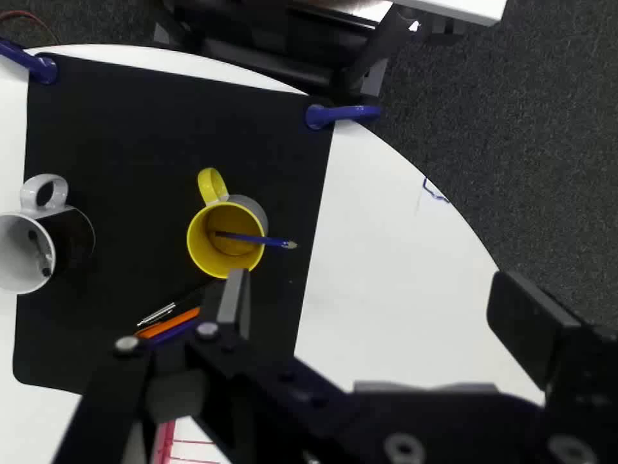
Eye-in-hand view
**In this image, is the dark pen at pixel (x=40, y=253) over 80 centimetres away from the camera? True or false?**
False.

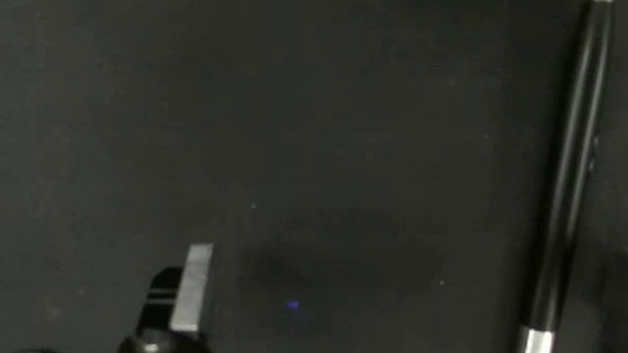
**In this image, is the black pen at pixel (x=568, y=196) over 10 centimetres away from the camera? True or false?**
True.

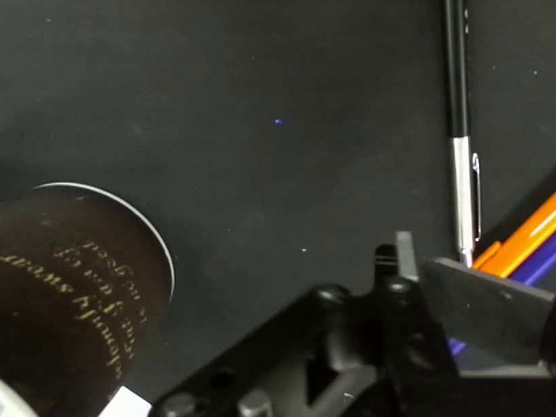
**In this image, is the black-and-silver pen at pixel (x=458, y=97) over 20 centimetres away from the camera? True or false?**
False.

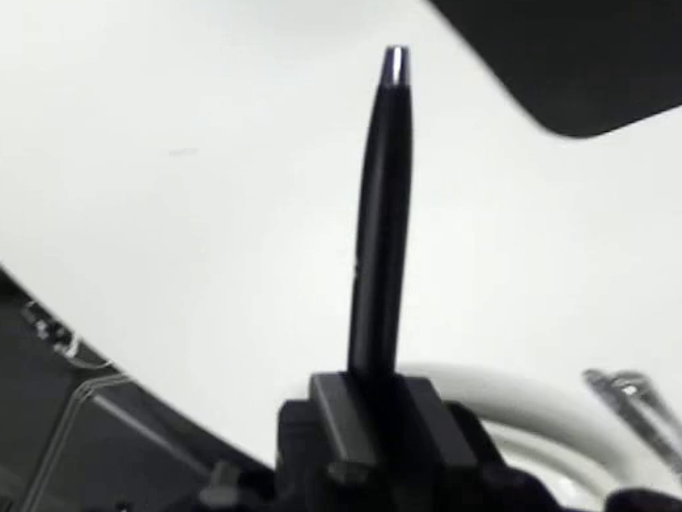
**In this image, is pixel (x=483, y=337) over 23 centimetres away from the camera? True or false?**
True.

